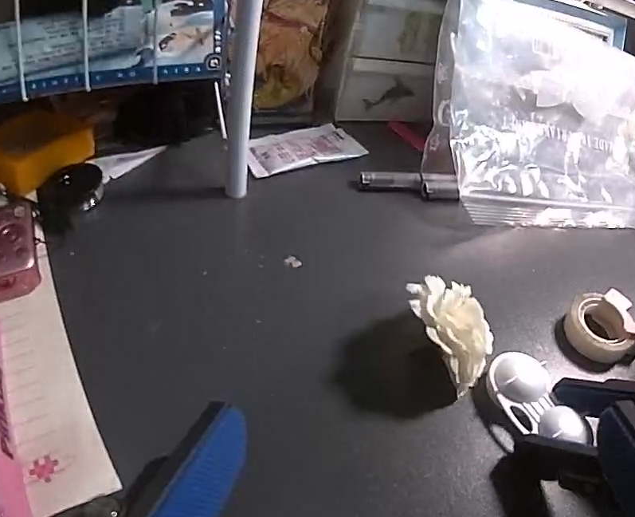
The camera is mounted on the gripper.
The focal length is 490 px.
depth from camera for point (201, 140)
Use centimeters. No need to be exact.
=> around 34cm
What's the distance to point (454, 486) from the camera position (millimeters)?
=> around 175mm
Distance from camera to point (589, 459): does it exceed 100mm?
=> yep
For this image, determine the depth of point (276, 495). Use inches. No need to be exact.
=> around 7in
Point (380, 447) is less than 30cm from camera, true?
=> yep
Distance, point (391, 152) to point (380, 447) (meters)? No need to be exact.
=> around 0.23m
